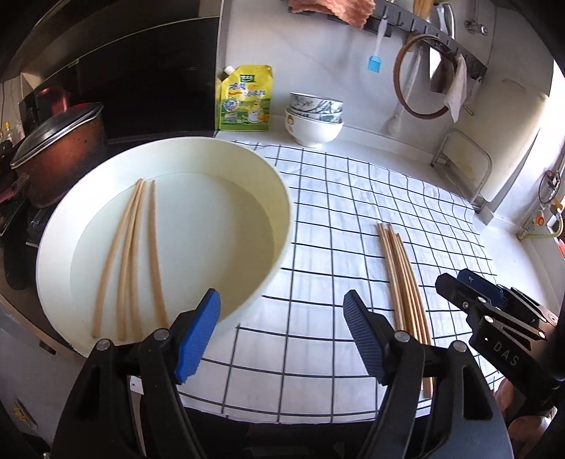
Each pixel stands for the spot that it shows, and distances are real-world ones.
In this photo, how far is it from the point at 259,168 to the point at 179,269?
0.478 feet

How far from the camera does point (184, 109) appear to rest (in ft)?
1.304

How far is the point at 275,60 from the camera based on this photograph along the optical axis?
38.4cm

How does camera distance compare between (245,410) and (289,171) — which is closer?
(245,410)

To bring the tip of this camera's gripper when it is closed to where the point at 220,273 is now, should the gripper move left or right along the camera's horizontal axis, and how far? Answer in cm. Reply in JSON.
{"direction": "left", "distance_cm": 6.0}

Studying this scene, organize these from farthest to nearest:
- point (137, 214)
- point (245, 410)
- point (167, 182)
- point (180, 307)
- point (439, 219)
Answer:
point (439, 219)
point (167, 182)
point (137, 214)
point (180, 307)
point (245, 410)

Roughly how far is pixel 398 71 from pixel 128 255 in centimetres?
58.1

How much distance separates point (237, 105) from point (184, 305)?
1.511 feet

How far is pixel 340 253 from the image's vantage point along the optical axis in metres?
0.267

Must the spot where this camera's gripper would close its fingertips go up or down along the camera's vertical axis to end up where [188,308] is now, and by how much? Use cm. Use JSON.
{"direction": "down", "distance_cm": 2.9}

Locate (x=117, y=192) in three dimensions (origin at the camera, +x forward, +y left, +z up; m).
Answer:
(0.247, 0.244, 0.065)

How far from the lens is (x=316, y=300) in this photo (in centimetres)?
22.0

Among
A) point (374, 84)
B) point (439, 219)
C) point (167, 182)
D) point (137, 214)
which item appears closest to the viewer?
point (137, 214)

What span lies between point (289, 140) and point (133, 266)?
1.383 ft

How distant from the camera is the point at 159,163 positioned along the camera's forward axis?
270mm

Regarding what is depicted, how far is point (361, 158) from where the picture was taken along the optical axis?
475 mm

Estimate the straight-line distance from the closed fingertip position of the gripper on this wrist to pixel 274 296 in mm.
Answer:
91

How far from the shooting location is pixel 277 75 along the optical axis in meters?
0.414

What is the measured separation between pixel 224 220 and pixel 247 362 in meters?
0.156

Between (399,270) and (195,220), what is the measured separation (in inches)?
10.41

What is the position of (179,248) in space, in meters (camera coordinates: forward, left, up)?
(0.211, 0.109, -0.012)

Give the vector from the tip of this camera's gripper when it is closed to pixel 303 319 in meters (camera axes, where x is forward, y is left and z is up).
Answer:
(0.074, -0.021, -0.048)

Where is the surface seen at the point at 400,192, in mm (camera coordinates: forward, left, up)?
(392, -245, 91)

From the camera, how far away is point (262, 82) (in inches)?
16.53

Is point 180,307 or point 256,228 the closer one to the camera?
point 180,307

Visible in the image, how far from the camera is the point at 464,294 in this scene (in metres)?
0.109
